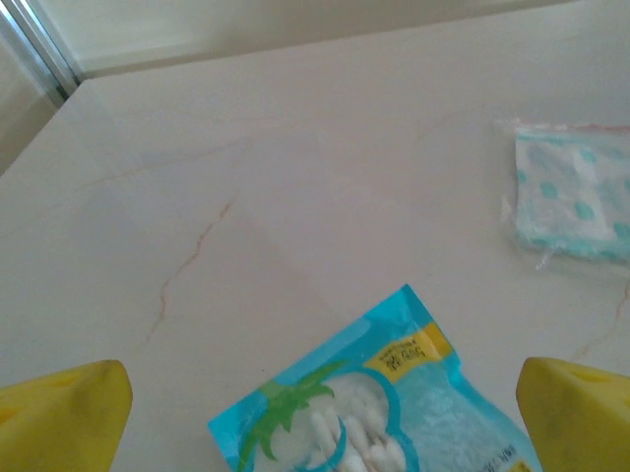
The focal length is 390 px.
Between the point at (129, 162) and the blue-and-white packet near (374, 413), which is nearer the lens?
blue-and-white packet near (374, 413)

